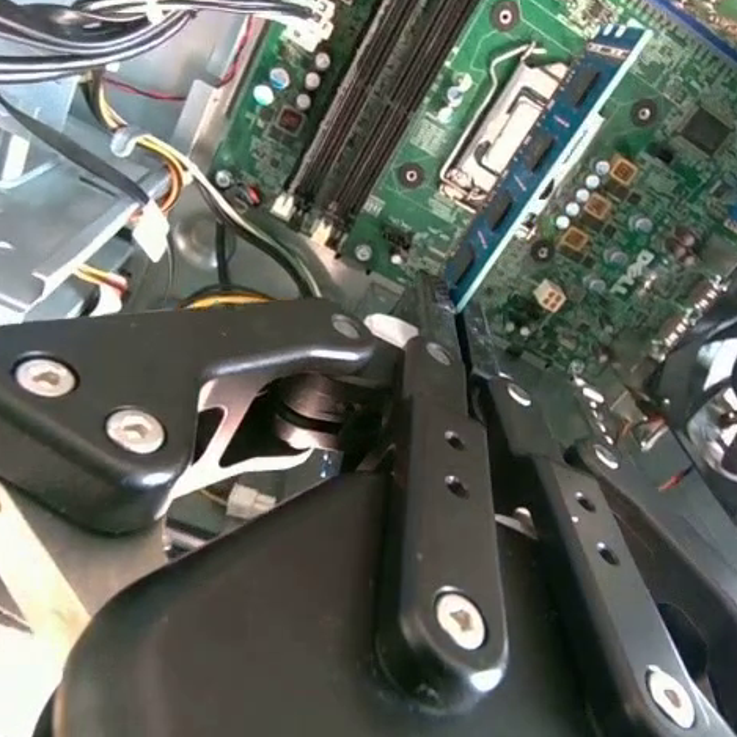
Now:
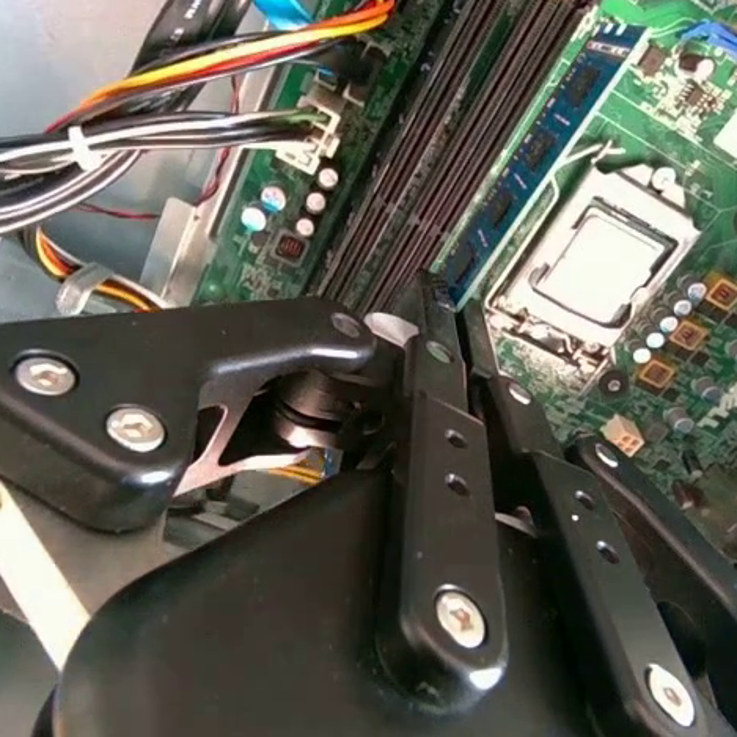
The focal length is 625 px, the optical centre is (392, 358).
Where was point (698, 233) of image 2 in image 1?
[604, 121]
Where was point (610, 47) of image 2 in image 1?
out of view
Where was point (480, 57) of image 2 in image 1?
out of view
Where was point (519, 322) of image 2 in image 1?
[467, 192]
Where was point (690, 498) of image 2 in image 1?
[605, 354]
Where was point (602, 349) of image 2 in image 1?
[532, 218]
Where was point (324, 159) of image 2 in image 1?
[320, 42]
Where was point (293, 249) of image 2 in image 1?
[292, 122]
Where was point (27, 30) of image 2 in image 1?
out of view
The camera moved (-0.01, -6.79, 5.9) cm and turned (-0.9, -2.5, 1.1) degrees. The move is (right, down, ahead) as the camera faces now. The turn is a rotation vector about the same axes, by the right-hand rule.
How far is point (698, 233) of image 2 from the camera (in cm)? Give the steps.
Same point in image 1: (604, 121)
Lens distortion: small
Without the rotation = (604, 121) rotated by (0.9, 2.5, -1.1) degrees = (631, 101)
Disparity in y = 101 - 233 = -132 px
Pixels from centre = 101 - 358 = -257 px
Depth = (focal length * move down - pixels from centre * move ahead) / disparity = (625 * (-6.79) - (-257) * 5.9) / (-132) = (-4243.75 - (-1516.3)) / (-132) = -2727.45 / (-132) = 20.7 cm
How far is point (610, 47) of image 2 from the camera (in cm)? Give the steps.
Same point in image 1: out of view, so can't triangulate
Estimated depth ~ 14.7 cm
